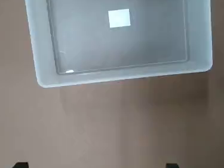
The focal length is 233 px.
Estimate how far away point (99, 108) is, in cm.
54.1
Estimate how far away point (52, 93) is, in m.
0.54
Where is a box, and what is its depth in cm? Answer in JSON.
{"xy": [116, 16], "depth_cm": 50.9}
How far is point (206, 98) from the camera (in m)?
0.53
